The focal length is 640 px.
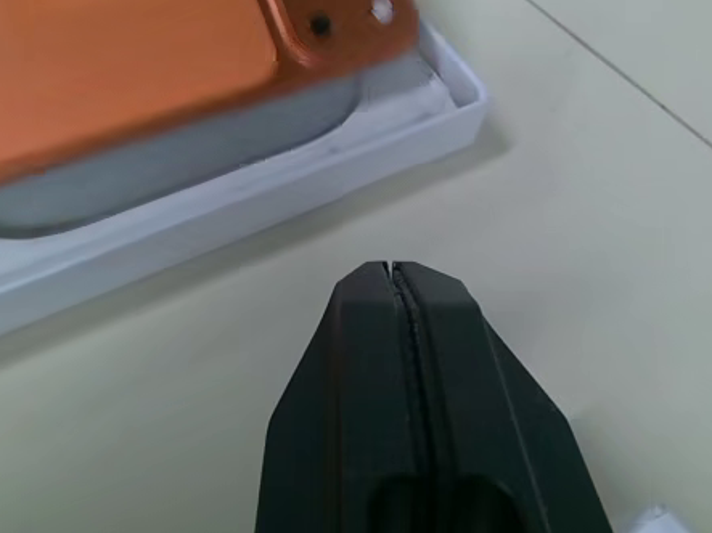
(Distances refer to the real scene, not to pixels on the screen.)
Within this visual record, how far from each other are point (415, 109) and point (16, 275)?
5.04 inches

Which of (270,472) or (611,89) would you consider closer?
(270,472)

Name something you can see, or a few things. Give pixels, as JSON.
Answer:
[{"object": "phone", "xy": [55, 34]}]

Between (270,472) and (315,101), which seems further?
(315,101)

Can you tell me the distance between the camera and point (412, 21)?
18.6cm

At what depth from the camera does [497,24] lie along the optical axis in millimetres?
236

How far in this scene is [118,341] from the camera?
0.161 m

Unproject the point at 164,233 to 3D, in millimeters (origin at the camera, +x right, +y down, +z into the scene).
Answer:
(-49, -8, 161)

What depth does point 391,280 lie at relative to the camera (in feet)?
0.283

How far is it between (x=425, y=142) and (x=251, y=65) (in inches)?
2.26

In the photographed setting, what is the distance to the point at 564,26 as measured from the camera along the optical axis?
0.241 metres

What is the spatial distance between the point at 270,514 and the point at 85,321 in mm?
122

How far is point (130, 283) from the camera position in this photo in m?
0.168

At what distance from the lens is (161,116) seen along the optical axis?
0.157 meters

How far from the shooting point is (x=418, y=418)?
0.215 feet

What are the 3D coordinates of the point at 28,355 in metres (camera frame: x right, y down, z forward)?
(-0.082, 0.022, 0.157)

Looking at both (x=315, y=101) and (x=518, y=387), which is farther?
(x=315, y=101)

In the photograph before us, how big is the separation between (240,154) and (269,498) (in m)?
0.143
